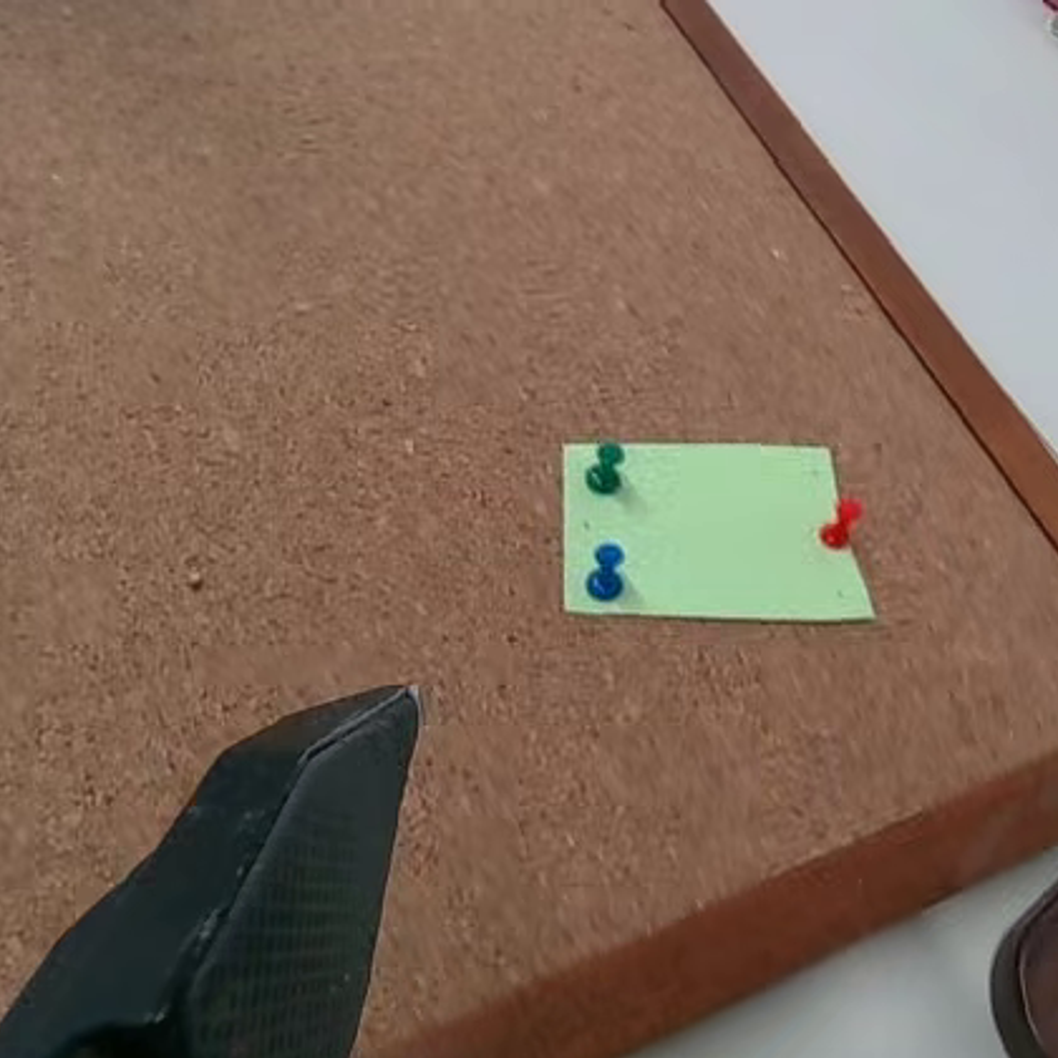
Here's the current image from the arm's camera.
range the green note at [719, 535] to the red pushpin at [837, 527] ... 1.2 in
the green note at [719, 535] width ... 2.5 in
depth of the red pushpin at [837, 527] ... 9.7 in
